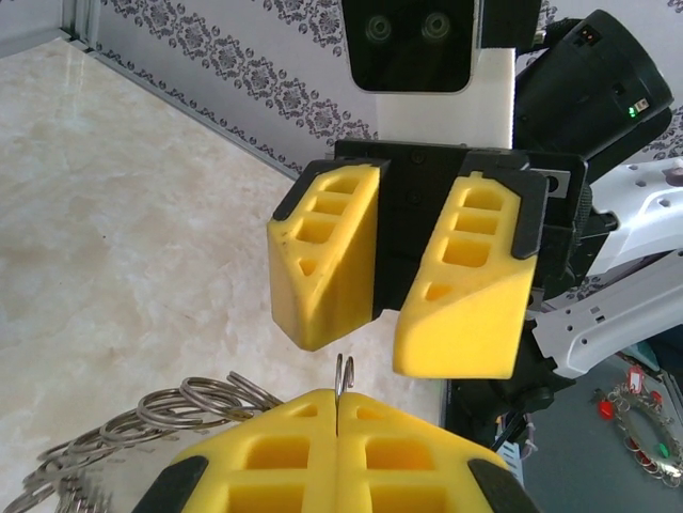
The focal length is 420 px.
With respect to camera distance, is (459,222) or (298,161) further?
(298,161)

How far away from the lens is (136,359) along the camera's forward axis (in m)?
0.388

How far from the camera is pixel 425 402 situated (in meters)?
0.520

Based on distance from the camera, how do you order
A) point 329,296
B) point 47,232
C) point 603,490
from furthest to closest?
1. point 603,490
2. point 47,232
3. point 329,296

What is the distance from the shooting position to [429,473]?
0.061 m

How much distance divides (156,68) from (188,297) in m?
0.464

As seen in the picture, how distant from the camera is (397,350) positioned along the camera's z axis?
9.2cm

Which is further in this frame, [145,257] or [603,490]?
[603,490]

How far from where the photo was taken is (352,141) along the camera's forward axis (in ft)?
0.525

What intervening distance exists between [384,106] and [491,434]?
0.482 metres

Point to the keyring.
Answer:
(192, 401)

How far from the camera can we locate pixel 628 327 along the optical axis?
397 millimetres

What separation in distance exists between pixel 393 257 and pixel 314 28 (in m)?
0.552

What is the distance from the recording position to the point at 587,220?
0.838ft

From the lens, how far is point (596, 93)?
7.42 inches

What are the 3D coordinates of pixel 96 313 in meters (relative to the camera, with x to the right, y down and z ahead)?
(-0.226, 0.051, 0.396)

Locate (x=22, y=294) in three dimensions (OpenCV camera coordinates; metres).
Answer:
(-0.281, 0.031, 0.375)

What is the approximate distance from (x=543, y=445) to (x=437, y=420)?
0.613 feet
